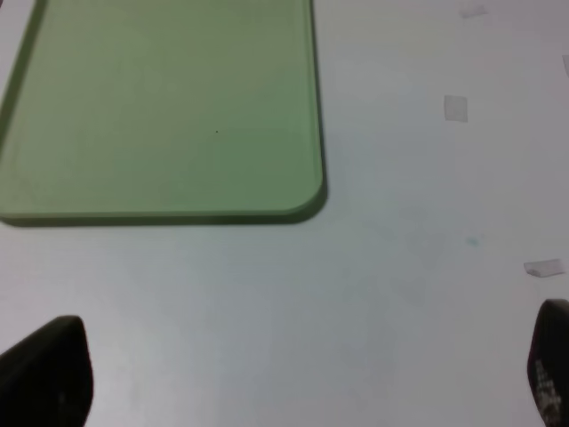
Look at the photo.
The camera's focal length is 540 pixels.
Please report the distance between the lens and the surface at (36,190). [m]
0.425 m or so.

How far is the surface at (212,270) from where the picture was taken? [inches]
That's 15.6 in.

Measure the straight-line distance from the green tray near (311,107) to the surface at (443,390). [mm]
I'd say 255 mm.

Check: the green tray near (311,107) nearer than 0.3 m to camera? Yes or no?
No

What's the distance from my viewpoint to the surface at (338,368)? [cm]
About 35.9 cm from the camera.

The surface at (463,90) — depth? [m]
Around 0.498 m.

